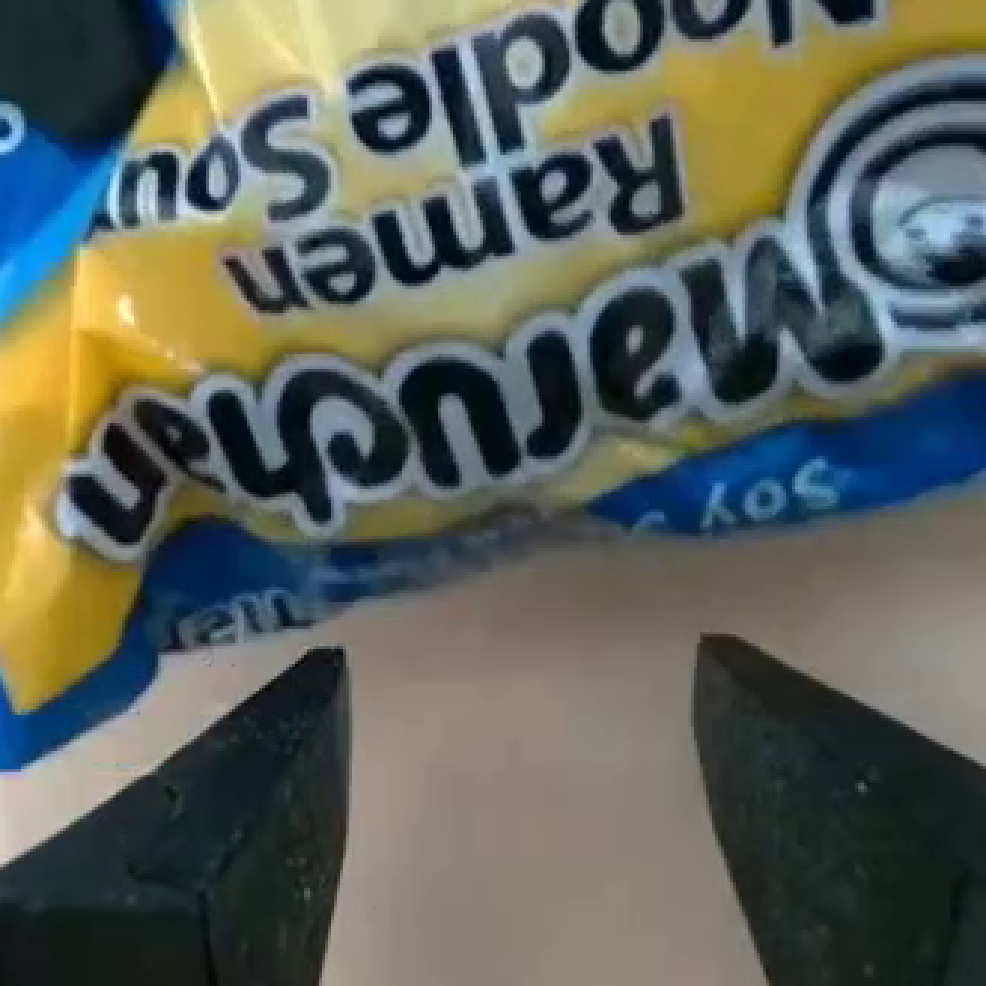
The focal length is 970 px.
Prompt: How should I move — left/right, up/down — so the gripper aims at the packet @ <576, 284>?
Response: right 1 mm, up 47 mm

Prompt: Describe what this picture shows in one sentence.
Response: A yellow and blue Maruchan ramen packet lies upside down to the camera on a beige surface, with two dark gripper jaws open below it.

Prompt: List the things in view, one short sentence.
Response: There's a Maruchan ramen noodle soup packet, two dark gripper fingers, a beige surface and a dark object at the top left corner.

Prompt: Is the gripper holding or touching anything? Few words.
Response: Nothing between the jaws.

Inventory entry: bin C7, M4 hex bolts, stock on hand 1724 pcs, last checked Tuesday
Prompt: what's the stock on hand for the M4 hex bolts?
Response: Stock on hand is 1724 pcs.

